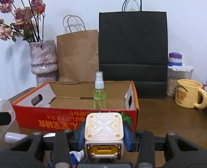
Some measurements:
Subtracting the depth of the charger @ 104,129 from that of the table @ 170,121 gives 23.0cm.
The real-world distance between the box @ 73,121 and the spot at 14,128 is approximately 19.7cm.
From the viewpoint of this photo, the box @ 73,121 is 30.4cm away.
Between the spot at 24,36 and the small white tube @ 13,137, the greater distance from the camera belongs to the spot at 24,36.
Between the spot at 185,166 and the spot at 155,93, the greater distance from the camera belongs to the spot at 155,93.
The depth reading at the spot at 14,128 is 33.3cm.
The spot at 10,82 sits 81.4cm from the camera.
